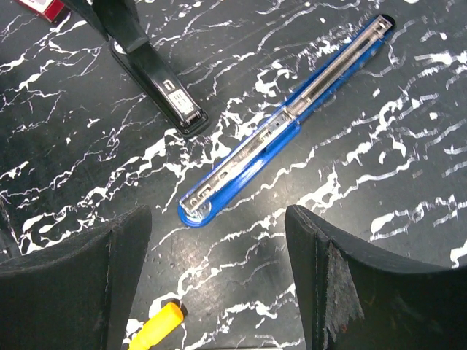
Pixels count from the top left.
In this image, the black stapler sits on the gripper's left.
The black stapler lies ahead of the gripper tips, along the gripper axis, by 0.20m.
